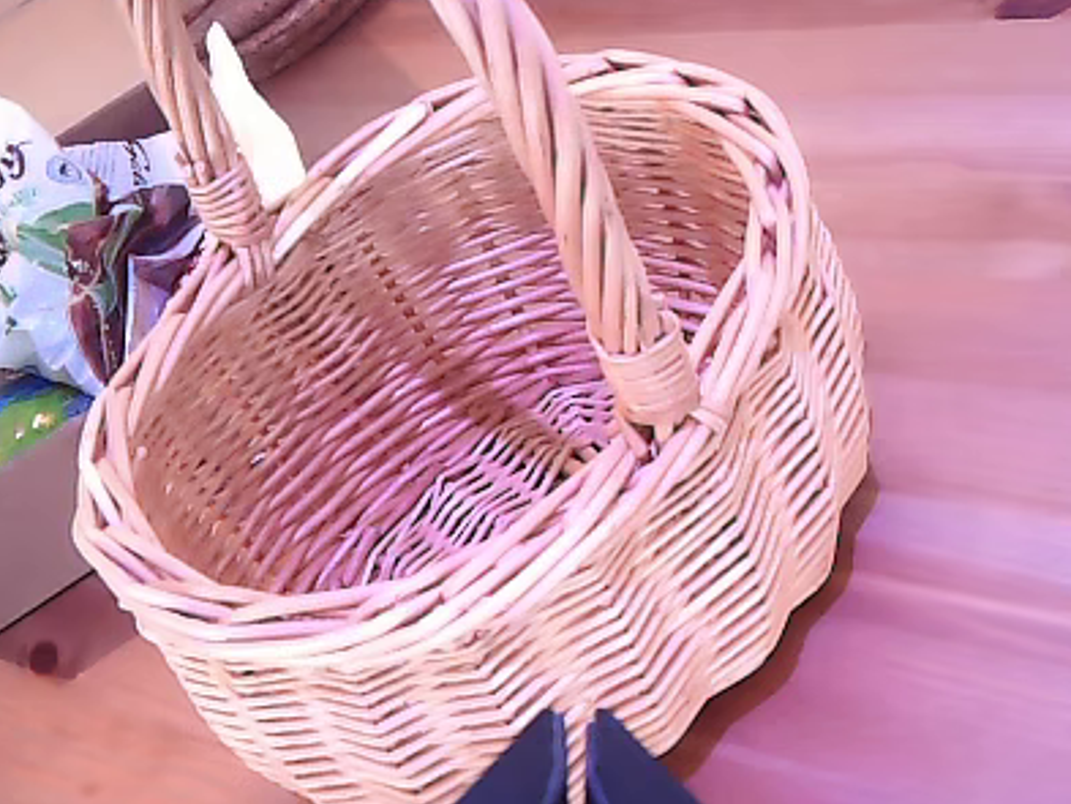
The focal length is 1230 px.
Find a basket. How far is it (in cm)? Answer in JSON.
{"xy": [756, 350], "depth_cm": 28.5}
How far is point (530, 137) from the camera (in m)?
0.221
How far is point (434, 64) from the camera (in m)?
0.624
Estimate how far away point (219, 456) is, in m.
0.373
